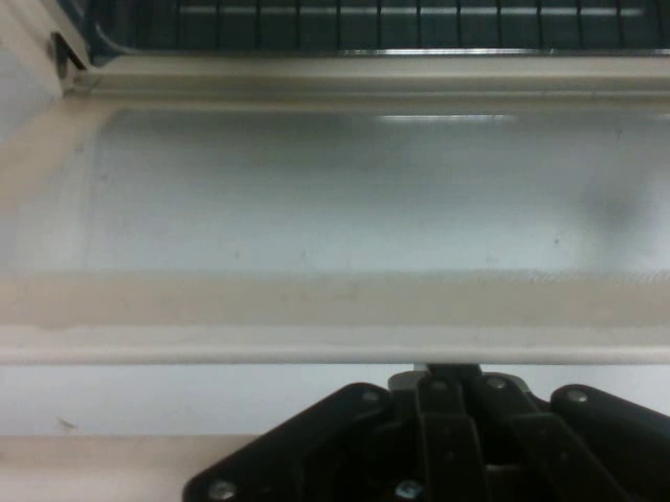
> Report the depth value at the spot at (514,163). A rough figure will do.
0.39 meters.
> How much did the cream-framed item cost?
The photo can't show its price.
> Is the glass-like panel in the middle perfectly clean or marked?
It is marked with small specks and smudges.
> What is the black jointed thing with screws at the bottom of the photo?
It is a robot gripper.
